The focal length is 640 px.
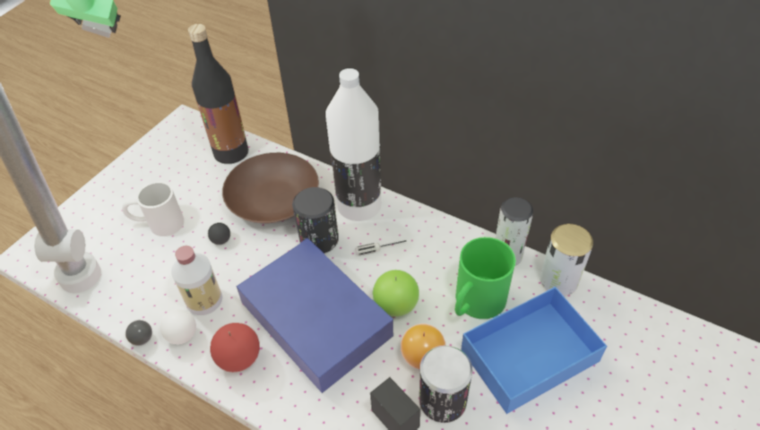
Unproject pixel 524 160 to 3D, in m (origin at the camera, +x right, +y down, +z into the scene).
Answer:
(0.346, -0.129, 1.533)

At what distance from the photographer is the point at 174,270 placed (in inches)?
40.84

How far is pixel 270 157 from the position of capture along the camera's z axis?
1310 mm

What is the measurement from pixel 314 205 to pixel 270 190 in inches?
8.07

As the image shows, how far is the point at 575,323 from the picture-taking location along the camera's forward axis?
3.424 ft

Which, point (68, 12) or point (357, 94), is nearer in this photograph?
point (357, 94)

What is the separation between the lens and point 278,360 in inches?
41.05

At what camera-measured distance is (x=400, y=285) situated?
1.046 meters

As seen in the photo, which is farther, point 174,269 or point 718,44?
point 718,44

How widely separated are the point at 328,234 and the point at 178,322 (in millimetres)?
292

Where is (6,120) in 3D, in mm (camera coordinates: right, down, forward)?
(-532, -135, 916)

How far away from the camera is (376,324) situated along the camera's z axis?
1019 mm

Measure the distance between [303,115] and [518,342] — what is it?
1058 millimetres

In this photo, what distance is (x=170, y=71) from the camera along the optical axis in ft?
9.599

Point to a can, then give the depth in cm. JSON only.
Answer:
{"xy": [316, 218], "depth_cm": 110.0}

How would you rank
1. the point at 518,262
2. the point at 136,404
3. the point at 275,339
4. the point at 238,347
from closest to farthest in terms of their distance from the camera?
the point at 238,347
the point at 275,339
the point at 518,262
the point at 136,404

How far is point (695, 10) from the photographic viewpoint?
3.584 ft

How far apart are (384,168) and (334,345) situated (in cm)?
91.0
